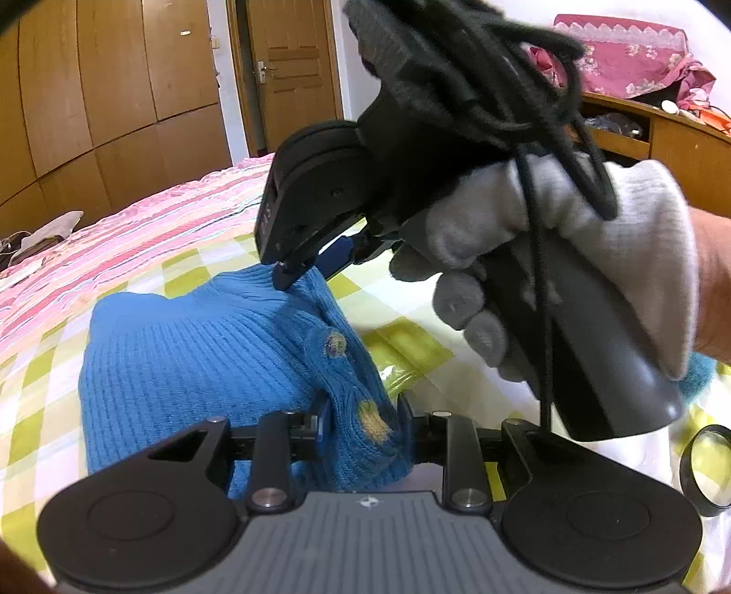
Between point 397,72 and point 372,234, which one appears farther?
point 372,234

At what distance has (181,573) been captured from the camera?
1.39 inches

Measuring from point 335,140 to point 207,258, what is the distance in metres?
0.35

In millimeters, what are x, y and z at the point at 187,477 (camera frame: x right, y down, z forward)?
(-39, 35, 60)

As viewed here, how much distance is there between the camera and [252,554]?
4.3 centimetres

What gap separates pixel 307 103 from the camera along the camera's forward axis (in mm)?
2369

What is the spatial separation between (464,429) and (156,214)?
2.691 feet

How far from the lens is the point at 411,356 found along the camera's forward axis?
0.23m

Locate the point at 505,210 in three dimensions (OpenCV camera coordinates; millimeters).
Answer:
(40, -31, 90)

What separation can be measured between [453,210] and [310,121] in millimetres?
2912

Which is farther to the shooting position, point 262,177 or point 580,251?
point 262,177

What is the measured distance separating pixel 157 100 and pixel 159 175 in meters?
0.48

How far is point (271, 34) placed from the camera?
6.035 feet

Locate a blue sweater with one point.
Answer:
(192, 366)

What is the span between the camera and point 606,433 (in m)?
0.08

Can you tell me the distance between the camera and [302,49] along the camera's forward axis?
208.3cm

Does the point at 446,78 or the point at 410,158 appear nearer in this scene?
the point at 446,78

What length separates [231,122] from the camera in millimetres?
2026
